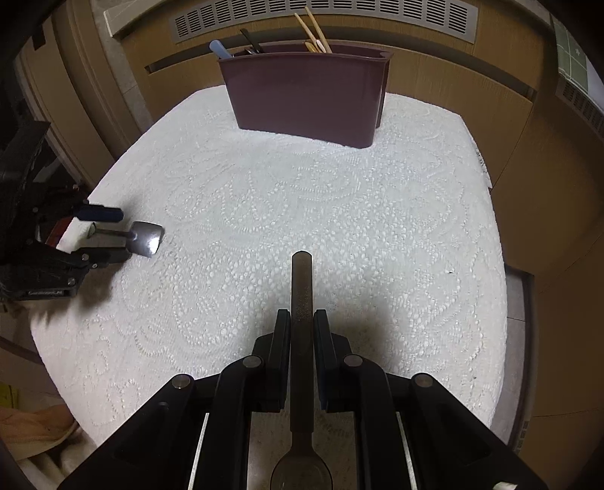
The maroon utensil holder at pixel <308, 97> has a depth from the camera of 20cm.
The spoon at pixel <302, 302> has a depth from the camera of 12cm.
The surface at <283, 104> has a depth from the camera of 21cm.
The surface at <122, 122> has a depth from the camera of 42cm.
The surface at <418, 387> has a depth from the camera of 6cm.
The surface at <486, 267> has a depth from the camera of 15cm.
